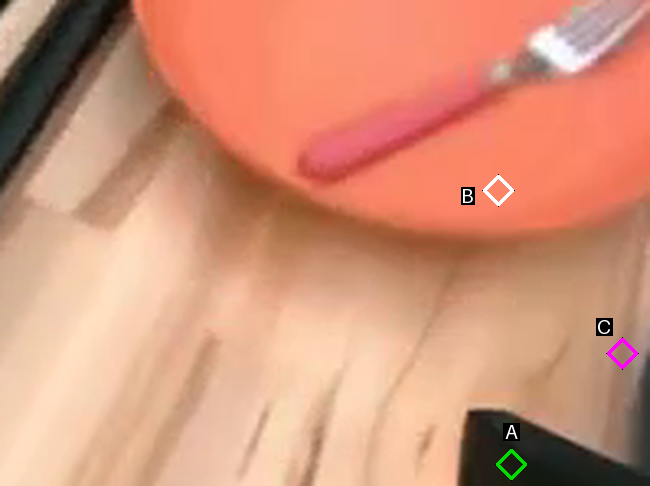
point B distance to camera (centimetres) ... 46.4
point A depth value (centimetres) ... 9.8
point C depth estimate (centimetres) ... 44.0
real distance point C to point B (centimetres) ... 8.2
